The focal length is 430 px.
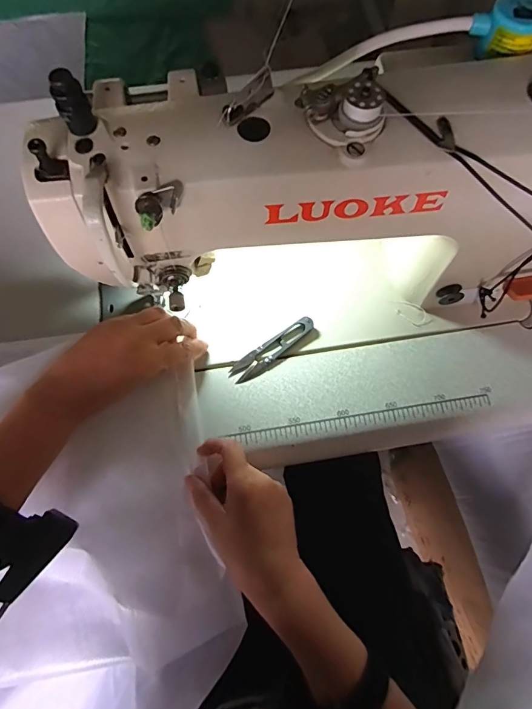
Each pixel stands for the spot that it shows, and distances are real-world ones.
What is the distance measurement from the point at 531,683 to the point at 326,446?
1.349 ft

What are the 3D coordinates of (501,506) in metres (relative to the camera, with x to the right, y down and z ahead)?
(0.348, 0.226, 0.634)

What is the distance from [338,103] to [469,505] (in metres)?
0.67

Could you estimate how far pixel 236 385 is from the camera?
1.477 feet

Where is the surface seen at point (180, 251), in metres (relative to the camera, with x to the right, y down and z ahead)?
(-0.066, -0.079, 0.329)

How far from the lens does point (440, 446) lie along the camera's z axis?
2.433 ft

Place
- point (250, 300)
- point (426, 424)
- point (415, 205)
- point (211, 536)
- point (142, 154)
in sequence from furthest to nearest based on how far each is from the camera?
point (250, 300) → point (426, 424) → point (211, 536) → point (415, 205) → point (142, 154)

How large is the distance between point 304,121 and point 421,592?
24.17 inches

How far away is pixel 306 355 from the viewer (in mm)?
462

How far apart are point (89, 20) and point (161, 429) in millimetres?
2004

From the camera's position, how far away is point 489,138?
274 mm

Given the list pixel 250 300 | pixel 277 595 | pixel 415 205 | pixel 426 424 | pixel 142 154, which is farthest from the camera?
pixel 250 300

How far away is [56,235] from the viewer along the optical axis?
0.29m

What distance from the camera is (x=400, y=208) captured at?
0.999 ft

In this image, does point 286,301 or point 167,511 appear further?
point 286,301

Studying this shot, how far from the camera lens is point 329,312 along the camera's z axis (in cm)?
47.8

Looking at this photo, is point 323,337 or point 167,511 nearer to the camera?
point 167,511

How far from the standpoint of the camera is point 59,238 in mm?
297

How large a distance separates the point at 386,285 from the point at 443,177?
20.7cm

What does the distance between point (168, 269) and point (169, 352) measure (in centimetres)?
8.8

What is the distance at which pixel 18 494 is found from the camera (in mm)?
355

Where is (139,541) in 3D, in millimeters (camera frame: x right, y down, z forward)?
(-118, 174, 398)
